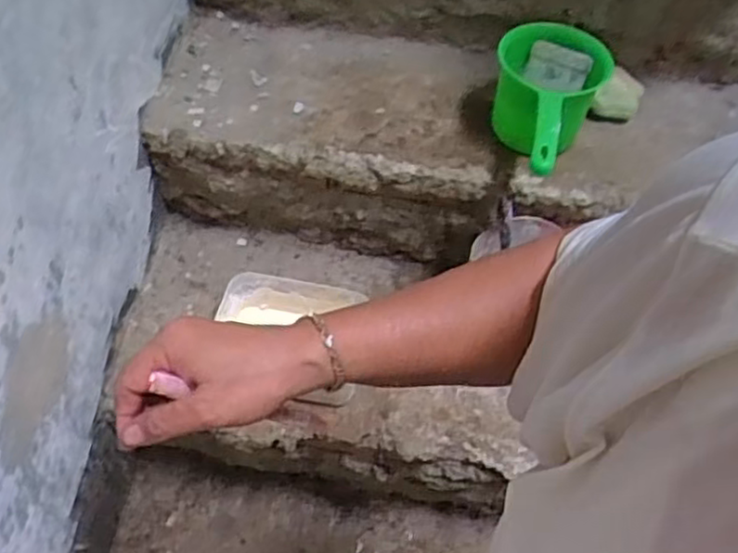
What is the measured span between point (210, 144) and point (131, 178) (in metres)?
0.103

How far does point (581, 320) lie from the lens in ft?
1.122

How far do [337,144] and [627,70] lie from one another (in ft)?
1.353

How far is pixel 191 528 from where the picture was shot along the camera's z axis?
1.029 metres

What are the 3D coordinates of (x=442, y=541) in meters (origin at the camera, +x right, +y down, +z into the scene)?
(0.102, 0.367, 1.017)

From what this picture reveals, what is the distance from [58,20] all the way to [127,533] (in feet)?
2.278

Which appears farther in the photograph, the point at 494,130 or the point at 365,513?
the point at 365,513

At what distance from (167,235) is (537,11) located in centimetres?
58.3

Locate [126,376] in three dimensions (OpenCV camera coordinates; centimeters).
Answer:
(-14.0, 5.8, 42.7)

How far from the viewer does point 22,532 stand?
2.396ft

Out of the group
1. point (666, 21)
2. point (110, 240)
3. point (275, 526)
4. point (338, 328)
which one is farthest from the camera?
point (275, 526)

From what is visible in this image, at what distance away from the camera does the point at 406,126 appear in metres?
0.929

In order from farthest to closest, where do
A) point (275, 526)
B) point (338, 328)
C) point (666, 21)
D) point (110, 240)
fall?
point (275, 526)
point (666, 21)
point (110, 240)
point (338, 328)

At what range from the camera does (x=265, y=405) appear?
0.422m

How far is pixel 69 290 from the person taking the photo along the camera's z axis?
0.763m

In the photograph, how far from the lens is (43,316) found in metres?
0.714

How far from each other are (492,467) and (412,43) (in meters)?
0.573

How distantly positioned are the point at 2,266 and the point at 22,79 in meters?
0.156

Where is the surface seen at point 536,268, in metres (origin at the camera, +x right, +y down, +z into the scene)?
(0.105, -0.005, 0.462)

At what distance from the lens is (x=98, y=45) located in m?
0.735

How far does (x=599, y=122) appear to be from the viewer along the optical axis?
3.159 feet

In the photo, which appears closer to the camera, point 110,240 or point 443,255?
point 110,240

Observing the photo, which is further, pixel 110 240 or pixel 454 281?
pixel 110 240
